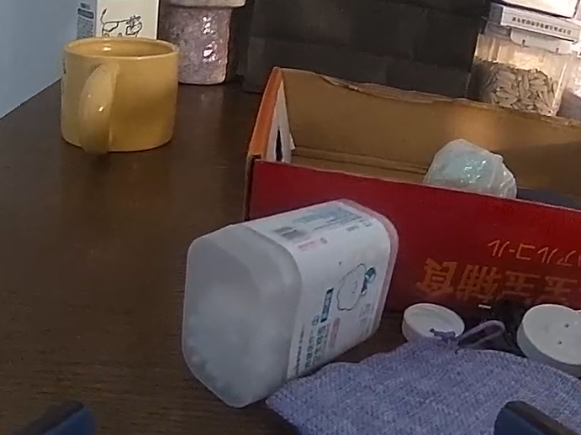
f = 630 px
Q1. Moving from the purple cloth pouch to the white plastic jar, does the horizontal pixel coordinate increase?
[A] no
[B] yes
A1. A

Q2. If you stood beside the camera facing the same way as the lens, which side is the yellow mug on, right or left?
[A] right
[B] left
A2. B

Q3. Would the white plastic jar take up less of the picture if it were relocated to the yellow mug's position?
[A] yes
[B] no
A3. A

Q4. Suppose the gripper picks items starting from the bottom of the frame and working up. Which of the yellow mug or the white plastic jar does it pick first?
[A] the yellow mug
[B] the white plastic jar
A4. B

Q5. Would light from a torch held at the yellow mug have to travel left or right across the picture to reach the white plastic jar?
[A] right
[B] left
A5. A

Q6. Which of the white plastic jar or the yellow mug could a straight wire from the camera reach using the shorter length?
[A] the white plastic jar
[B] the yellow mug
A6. A

